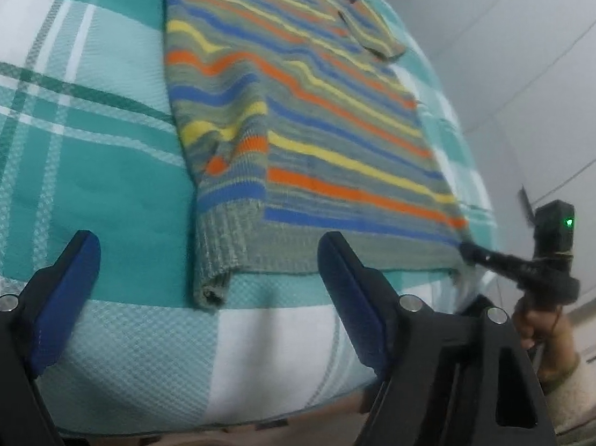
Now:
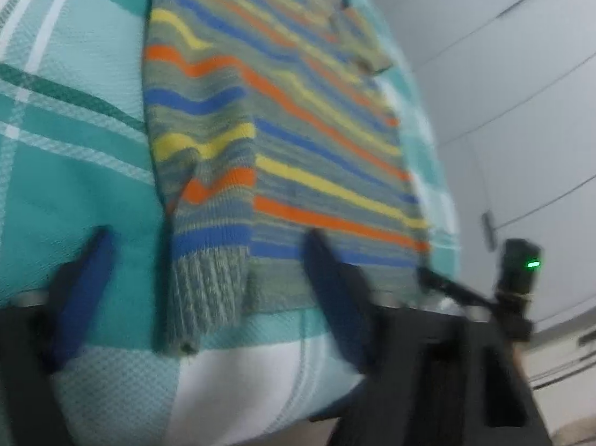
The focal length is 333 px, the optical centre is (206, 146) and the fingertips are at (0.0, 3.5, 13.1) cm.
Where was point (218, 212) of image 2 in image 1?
[230, 174]
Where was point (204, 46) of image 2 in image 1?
[217, 48]
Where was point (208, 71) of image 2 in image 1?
[223, 68]
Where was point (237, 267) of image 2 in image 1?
[247, 216]
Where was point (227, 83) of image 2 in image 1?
[241, 73]
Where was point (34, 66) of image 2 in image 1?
[71, 76]
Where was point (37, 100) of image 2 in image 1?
[78, 104]
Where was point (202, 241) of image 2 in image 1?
[216, 199]
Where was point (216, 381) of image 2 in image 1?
[253, 343]
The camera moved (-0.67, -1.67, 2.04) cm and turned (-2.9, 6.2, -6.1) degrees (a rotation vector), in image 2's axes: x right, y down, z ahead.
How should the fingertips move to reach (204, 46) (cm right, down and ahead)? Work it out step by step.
Same point in image 1: (217, 48)
Lens distortion: small
With the camera's turn undone = (217, 48) rotated by (2.9, -6.2, 6.1) degrees = (192, 29)
Shift in y = 29 - 46 = -17 px
Pixels from centre = 29 - 146 = -117 px
Depth = (focal length × move down - pixels from centre × move ahead) / shift = (333 × (-1.67) - (-117) × 2.04) / (-17) = (-556.11 - (-238.68)) / (-17) = -317.43 / (-17) = 18.7 cm
Right of the camera ≈ -0.1 cm
Down from the camera ≈ -5.8 cm
Offset = (right, down, depth) - fingertips = (-0.1, -5.8, 18.7) - (0.0, 3.5, 13.1) = (-0.1, -9.3, 5.6) cm
Is that point where the fingertips would close? no
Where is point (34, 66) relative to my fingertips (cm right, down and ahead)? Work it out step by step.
Same point in image 1: (71, 76)
Lens distortion: large, but it mostly cancels out here
With the camera's turn undone = (71, 76) rotated by (2.9, -6.2, 6.1) degrees = (35, 37)
Shift in y = 37 - 66 = -29 px
Pixels from centre = 37 - 146 = -109 px
Depth = (focal length × move down - pixels from centre × move ahead) / shift = (333 × (-1.67) - (-109) × 2.04) / (-29) = (-556.11 - (-222.36)) / (-29) = -333.75 / (-29) = 11.5 cm
Right of the camera ≈ -6.8 cm
Down from the camera ≈ -3.2 cm
Offset = (right, down, depth) - fingertips = (-6.8, -3.2, 11.5) - (0.0, 3.5, 13.1) = (-6.8, -6.7, -1.6) cm
Is that point where the fingertips would close? no
